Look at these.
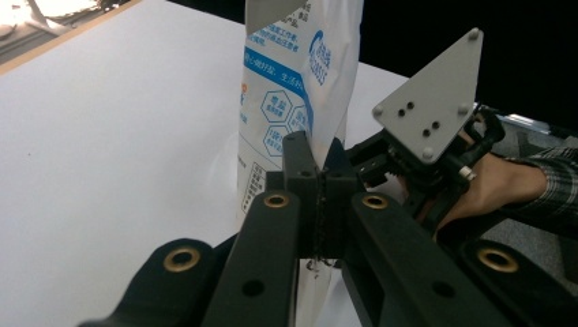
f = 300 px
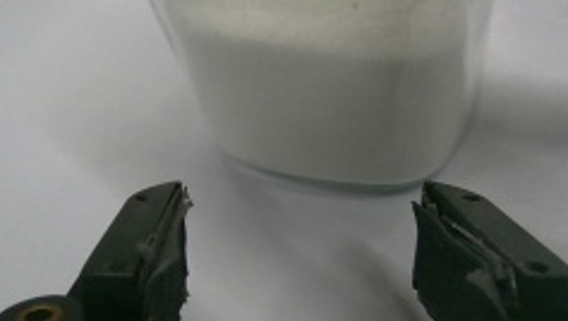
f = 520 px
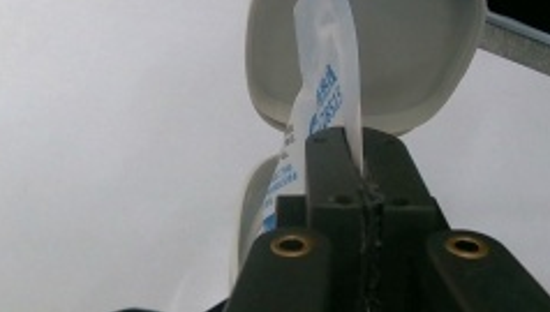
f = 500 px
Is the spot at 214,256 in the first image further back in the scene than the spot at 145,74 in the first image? no
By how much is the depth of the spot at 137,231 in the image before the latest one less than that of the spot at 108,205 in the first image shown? 19.4 centimetres
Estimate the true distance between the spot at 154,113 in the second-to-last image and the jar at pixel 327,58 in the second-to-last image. 8.7 centimetres
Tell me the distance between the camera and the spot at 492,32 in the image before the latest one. 16.5 centimetres
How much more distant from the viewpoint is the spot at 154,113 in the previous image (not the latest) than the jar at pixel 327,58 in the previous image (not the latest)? 7.0 centimetres
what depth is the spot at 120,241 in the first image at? 25.5 centimetres
